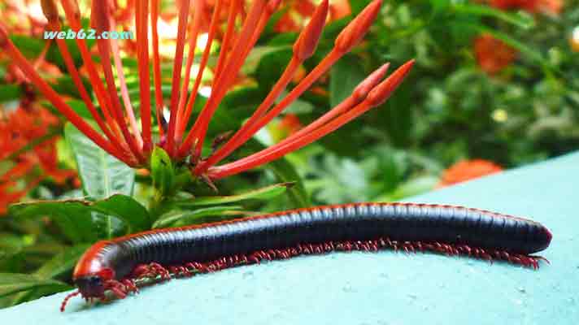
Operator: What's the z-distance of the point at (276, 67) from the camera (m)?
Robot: 0.234
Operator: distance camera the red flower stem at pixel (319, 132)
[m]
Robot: 0.174
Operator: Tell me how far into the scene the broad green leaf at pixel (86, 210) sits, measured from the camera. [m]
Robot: 0.193
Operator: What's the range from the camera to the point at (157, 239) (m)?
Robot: 0.187
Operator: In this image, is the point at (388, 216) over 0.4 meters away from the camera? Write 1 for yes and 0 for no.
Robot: 0
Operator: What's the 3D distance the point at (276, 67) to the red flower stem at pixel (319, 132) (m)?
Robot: 0.064
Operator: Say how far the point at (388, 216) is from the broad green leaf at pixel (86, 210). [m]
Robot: 0.069
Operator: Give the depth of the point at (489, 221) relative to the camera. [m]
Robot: 0.205
